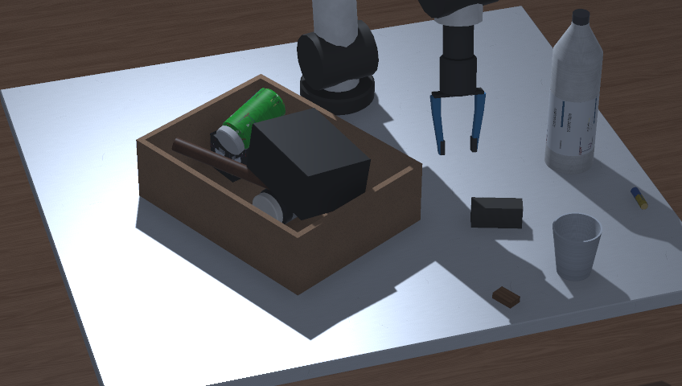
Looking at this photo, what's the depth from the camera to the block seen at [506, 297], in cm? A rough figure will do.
362 centimetres.

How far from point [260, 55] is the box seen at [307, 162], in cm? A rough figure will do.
65 centimetres.

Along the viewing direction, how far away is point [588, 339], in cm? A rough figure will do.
477 centimetres.

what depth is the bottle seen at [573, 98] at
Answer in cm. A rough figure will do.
383 centimetres.

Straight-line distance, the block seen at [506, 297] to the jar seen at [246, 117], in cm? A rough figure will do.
57 centimetres.

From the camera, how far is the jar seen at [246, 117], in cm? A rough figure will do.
381 centimetres.

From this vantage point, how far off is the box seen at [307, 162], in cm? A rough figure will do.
364 centimetres.

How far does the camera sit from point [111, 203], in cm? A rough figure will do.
384 centimetres.

